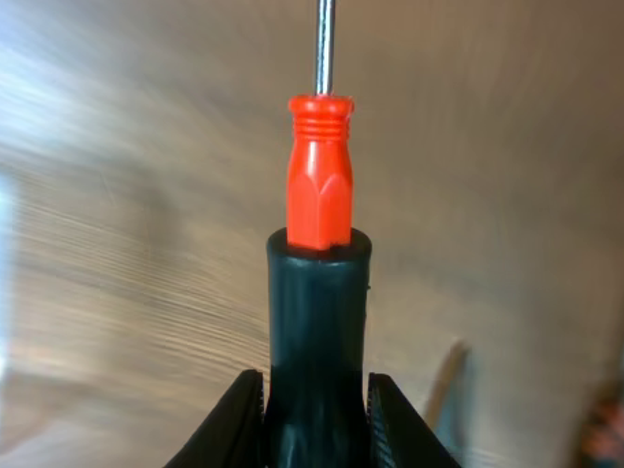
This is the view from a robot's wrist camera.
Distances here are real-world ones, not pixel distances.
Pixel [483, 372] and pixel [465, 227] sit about 7.6 cm from each other.
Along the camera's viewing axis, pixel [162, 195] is 21.5 cm out.
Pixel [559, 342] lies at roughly 22.4 cm from the camera.
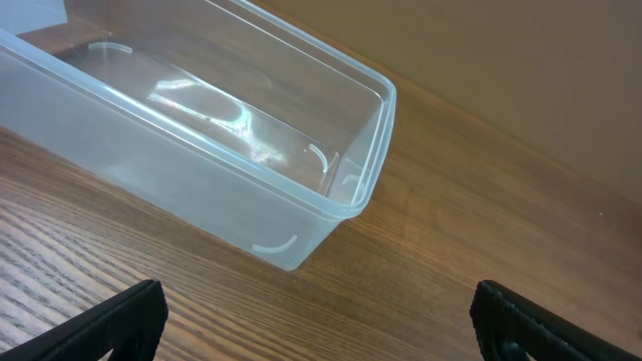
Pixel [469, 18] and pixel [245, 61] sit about 37.9 cm from each other.
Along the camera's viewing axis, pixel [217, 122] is 32.6 cm out.
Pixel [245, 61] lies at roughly 32.7 cm from the camera.
